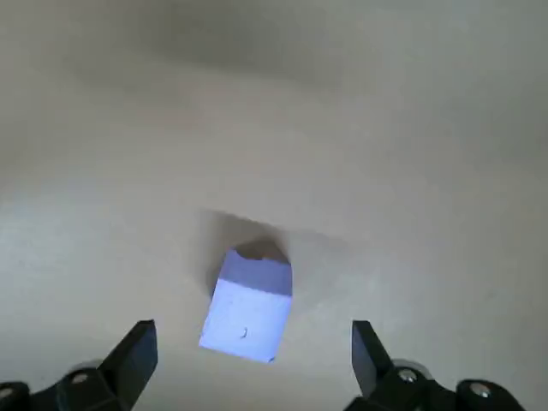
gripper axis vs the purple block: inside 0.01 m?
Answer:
No.
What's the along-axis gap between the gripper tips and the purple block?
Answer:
0.074 m.
